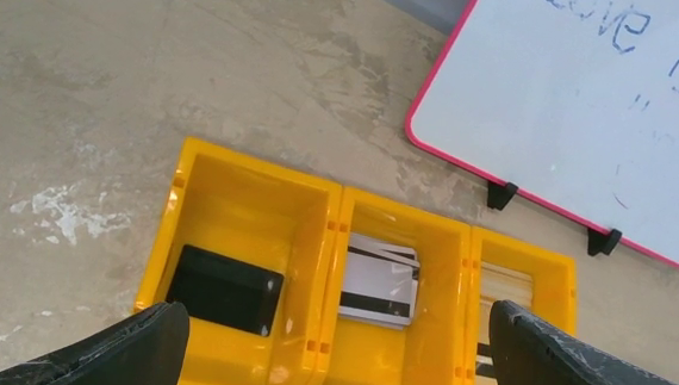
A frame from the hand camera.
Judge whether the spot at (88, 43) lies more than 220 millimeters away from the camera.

Yes.

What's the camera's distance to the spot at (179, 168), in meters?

About 0.348 meters.

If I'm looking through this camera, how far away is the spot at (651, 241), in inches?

About 22.7 inches.

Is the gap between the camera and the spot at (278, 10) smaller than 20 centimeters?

No.

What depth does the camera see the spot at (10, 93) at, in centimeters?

About 39.8 centimeters.

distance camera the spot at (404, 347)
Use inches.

About 17.8 inches.

